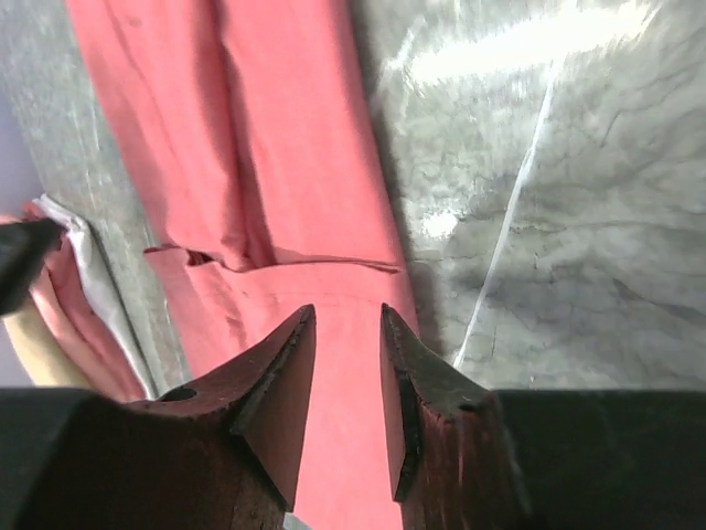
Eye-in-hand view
Operator: Can you see the fabric? Yes or no?
Robot: Yes
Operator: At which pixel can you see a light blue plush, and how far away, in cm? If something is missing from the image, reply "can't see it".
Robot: can't see it
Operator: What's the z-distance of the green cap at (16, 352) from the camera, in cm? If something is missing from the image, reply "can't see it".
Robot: can't see it
